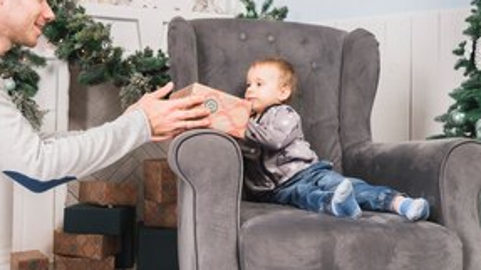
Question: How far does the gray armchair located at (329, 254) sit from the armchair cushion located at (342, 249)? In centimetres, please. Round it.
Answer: Approx. 3 centimetres

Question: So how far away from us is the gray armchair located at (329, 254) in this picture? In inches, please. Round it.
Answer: Approx. 57 inches

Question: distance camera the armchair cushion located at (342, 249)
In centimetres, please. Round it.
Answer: Approx. 145 centimetres

